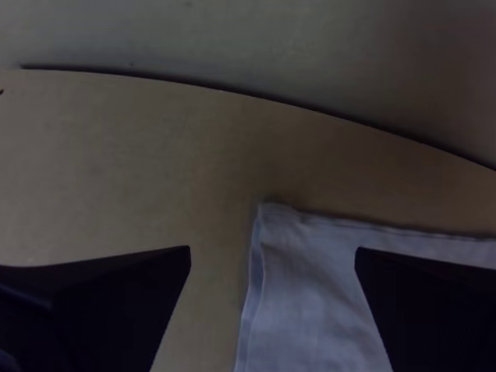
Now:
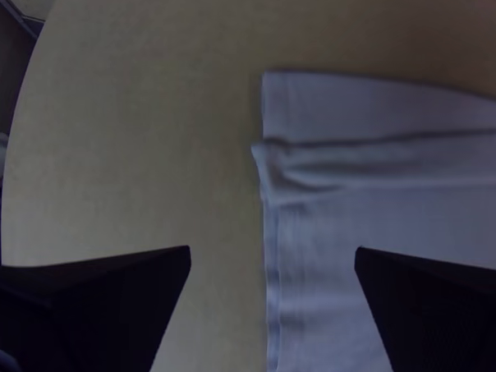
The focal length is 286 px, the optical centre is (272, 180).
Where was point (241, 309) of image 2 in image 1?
out of view
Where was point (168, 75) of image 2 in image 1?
out of view
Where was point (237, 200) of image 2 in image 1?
out of view
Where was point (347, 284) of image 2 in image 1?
out of view
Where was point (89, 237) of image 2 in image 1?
out of view
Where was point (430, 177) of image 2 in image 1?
out of view
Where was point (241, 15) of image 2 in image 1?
[210, 310]
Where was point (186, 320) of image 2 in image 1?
out of view
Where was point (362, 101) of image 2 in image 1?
out of view
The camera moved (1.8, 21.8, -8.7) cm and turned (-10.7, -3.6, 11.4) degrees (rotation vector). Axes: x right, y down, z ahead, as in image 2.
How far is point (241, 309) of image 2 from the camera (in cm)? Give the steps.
Same point in image 1: out of view, so can't triangulate
Depth ≈ 20.6 cm
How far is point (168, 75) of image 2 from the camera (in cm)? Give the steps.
Same point in image 1: out of view, so can't triangulate
Depth ≈ 23.4 cm
